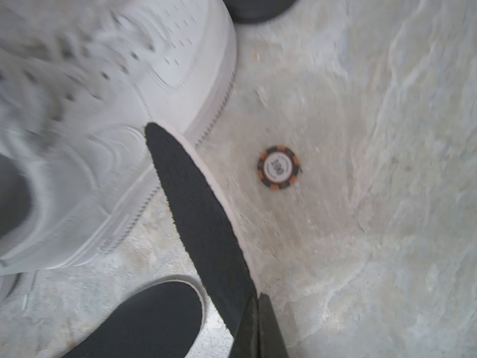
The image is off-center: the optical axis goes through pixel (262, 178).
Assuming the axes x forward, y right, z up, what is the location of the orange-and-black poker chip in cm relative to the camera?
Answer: (19.4, 2.1, 2.3)
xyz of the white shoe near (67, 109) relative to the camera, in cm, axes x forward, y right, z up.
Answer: (11.6, -10.9, 4.3)
